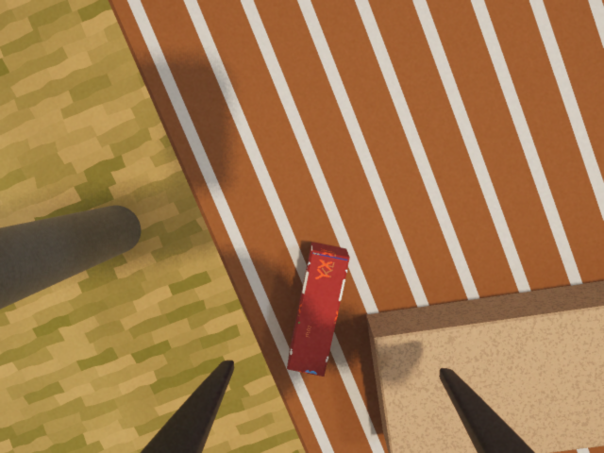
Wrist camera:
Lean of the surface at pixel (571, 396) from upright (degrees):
90
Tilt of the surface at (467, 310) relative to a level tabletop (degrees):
90
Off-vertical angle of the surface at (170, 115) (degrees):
90
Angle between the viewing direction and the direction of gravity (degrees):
8
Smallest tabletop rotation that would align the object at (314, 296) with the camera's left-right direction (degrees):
79
